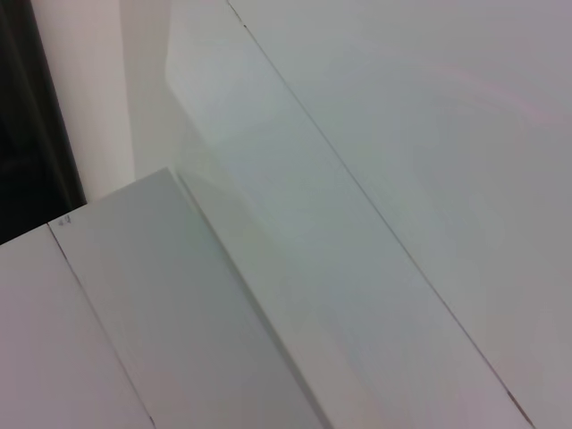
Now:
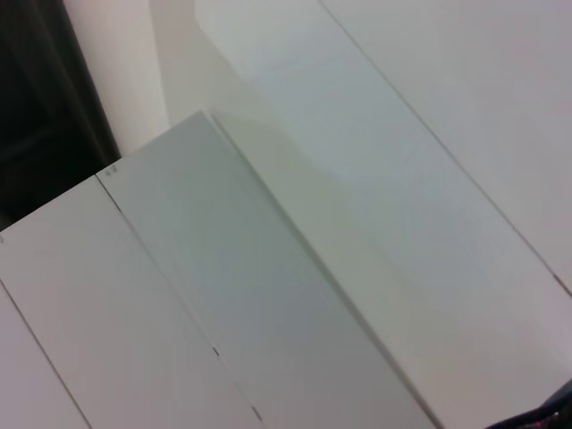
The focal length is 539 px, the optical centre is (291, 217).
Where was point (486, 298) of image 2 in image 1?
[439, 401]
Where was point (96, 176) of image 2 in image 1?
[48, 225]
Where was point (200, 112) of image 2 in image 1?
[166, 169]
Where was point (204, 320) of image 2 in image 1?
[146, 390]
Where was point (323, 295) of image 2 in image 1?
[276, 370]
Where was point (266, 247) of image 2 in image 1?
[221, 314]
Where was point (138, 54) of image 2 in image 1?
[109, 104]
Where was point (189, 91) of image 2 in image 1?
[157, 147]
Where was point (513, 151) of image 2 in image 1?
[471, 259]
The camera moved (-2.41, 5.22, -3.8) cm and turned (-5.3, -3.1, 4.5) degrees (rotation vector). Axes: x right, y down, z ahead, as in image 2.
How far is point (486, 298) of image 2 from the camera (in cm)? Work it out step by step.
In image 1: (439, 401)
Lens distortion: small
Corrected for the turn = (439, 401) rotated by (5.3, 3.1, -4.5) degrees = (479, 336)
Shift in y = 336 - 298 = 38 px
Pixels from centre = 336 - 217 = 119 px
Depth = (focal length · move down - pixels from centre · move ahead) / shift = (539 · 5.22 - 119 · (-3.8)) / 38 = (2813.58 - (-452.2)) / 38 = 3265.78 / 38 = 85.9 cm
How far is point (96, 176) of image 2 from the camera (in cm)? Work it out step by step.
In image 1: (48, 225)
Lens distortion: small
Corrected for the turn = (48, 225) rotated by (5.3, 3.1, -4.5) degrees = (81, 193)
Shift in y = 193 - 176 = 17 px
Pixels from centre = 193 - 217 = -24 px
Depth = (focal length · move down - pixels from centre · move ahead) / shift = (539 · 5.22 - (-24) · (-3.8)) / 17 = (2813.58 - 91.2) / 17 = 2722.38 / 17 = 160.1 cm
